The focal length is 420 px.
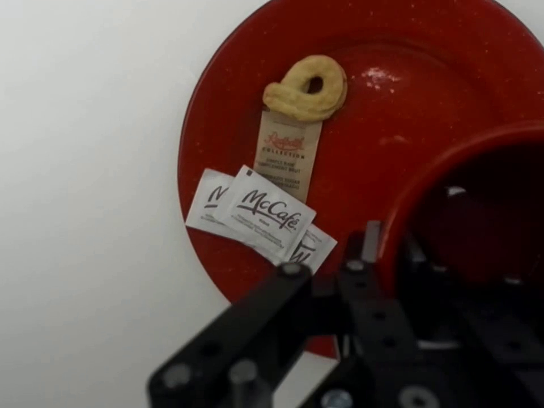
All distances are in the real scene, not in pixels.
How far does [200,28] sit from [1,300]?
0.897 ft

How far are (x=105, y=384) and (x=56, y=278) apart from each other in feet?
0.323

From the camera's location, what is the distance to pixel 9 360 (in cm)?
37.3

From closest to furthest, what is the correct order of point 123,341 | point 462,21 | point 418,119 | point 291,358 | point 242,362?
point 242,362 → point 291,358 → point 462,21 → point 418,119 → point 123,341

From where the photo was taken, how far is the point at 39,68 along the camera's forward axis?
12.43 inches

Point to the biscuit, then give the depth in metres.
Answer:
(309, 88), 0.276 metres

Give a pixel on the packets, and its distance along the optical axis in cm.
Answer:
[263, 215], 28.9 cm

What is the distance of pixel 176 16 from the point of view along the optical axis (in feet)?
0.955

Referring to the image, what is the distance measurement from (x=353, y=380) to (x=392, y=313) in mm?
20

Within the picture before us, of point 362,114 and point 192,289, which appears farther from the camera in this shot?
point 192,289

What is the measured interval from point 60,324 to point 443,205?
0.316 metres

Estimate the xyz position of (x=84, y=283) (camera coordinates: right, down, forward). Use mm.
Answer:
(-149, 64, 344)

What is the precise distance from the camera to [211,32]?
289 mm

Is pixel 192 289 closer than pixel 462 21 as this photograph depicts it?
No

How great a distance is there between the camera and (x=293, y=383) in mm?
327

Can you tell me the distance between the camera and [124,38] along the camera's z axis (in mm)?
299

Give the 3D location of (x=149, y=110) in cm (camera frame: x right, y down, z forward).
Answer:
(-8.7, -6.7, 30.5)

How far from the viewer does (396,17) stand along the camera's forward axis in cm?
25.4

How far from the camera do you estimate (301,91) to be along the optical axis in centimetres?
27.0
